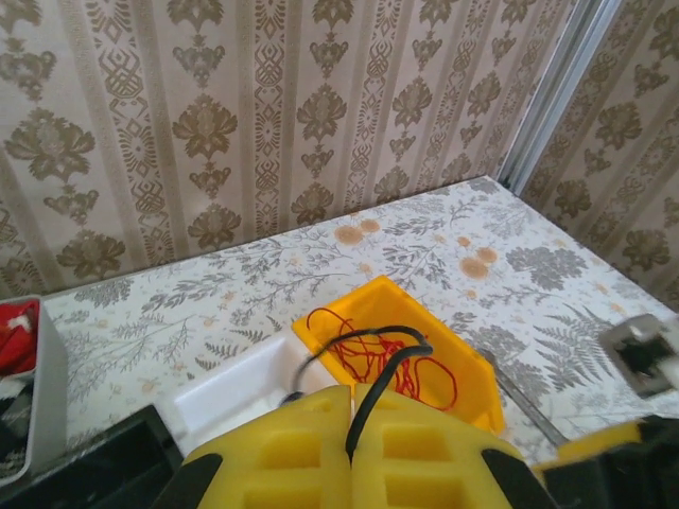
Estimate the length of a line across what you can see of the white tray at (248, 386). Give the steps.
Physical span ≈ 11.7 cm
Edges: (169, 429), (307, 353)
Apparent span = √((307 − 169)² + (429 − 353)²) = 158 px
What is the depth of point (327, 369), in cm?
34.0
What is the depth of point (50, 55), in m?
0.333
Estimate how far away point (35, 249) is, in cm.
43.0
